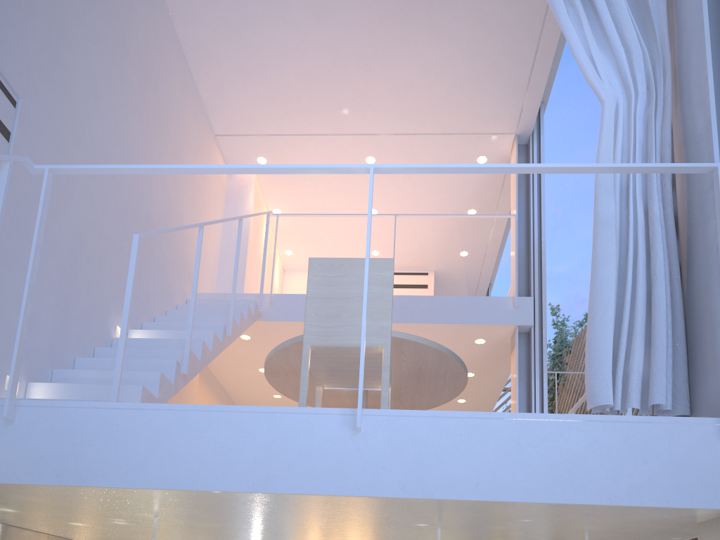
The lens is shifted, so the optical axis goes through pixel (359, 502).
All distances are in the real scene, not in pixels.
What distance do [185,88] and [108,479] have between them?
2.81 metres

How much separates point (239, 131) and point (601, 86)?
2.70 meters

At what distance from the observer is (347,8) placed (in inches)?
104

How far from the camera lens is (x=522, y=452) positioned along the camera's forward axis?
1.03 metres

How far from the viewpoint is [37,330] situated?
1.82m

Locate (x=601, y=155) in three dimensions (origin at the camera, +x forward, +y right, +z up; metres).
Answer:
(1.25, 0.52, 0.75)

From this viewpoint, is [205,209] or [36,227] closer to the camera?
[36,227]

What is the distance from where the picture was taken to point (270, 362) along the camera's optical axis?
1.65m

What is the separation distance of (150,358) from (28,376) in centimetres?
39

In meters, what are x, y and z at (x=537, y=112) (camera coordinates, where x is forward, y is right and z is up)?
(3.13, 0.96, 2.11)

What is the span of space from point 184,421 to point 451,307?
2.35 metres

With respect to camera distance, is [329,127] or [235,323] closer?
[235,323]

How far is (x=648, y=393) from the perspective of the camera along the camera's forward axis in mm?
1187

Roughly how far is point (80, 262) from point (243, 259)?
1.65 meters

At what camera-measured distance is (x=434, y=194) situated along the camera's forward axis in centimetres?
378

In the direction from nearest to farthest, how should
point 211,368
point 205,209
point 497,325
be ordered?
point 497,325 < point 205,209 < point 211,368

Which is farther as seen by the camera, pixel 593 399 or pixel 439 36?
pixel 439 36

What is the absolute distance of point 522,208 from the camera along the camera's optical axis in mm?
3271

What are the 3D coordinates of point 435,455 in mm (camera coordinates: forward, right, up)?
(1040, 136, 85)

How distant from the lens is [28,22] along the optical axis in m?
1.73

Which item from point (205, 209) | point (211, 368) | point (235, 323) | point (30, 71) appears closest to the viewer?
point (30, 71)

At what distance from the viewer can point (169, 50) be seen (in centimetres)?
272

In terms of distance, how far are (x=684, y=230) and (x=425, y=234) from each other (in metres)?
3.25
